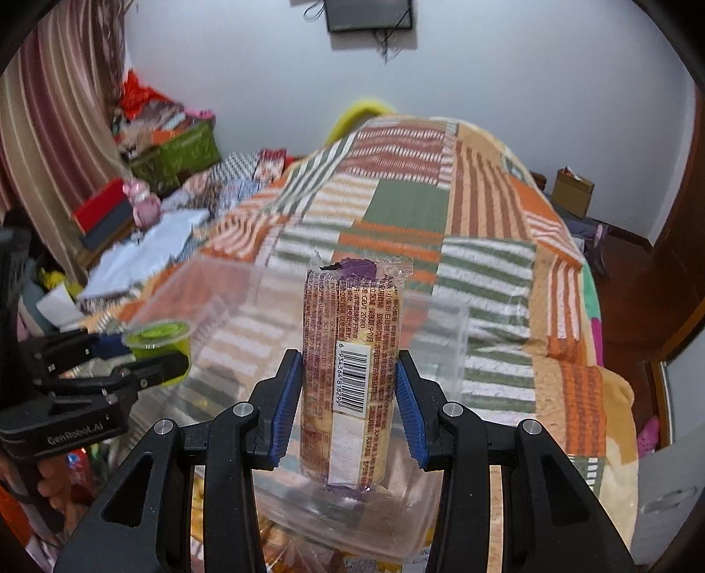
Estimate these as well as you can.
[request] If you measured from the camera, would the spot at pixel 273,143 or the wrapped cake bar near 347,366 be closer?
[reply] the wrapped cake bar near 347,366
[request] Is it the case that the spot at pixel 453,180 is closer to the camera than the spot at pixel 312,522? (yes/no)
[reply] no
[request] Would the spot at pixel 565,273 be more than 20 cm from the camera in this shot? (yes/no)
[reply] yes
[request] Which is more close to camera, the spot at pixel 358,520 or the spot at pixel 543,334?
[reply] the spot at pixel 358,520
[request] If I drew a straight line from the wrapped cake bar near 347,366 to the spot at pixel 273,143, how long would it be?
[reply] 165.4 cm
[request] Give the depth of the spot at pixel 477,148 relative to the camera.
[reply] 45.3 cm
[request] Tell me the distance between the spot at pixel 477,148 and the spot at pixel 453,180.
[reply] 17.7 cm
